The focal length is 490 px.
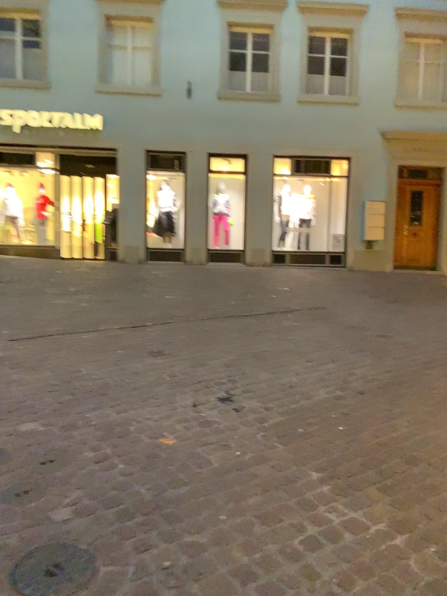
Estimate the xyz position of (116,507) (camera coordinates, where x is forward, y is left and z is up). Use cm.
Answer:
(207, 45, -91)

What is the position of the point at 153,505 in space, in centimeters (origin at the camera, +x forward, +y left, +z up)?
(211, 29, -91)

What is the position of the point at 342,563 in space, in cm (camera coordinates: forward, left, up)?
(181, -44, -100)

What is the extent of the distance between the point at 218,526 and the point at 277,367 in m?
2.23

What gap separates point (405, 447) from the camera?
8.98 feet

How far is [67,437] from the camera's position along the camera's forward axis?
2664 millimetres

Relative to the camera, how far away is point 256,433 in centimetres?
287

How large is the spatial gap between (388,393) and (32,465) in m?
2.42

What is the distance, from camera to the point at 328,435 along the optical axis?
9.42 feet

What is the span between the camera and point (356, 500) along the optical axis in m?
2.21

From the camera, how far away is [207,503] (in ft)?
7.04

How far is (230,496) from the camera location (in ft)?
7.26

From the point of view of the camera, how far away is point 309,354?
15.0 ft

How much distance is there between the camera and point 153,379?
370 centimetres

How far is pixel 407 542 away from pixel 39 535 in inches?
55.8

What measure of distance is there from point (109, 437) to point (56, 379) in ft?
3.36

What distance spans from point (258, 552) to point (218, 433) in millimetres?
1020
